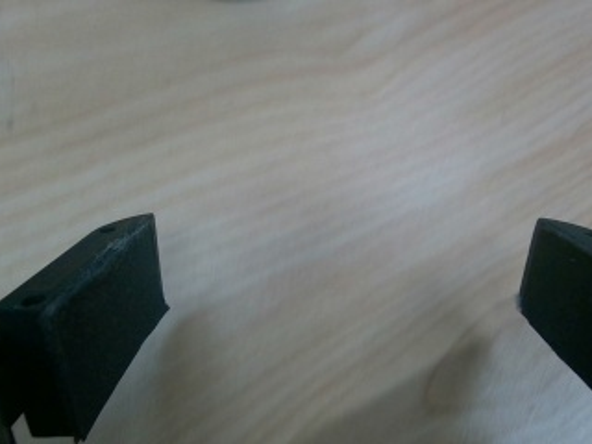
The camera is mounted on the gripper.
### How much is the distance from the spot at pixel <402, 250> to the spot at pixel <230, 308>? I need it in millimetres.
about 52 millimetres

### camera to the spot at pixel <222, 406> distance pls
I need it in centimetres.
about 9.7 centimetres

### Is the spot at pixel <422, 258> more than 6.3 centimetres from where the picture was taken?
yes

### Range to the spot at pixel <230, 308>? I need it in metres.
about 0.108 metres

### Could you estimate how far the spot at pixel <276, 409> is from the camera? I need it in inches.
about 3.8 inches

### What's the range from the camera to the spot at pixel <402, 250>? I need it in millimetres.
about 118 millimetres

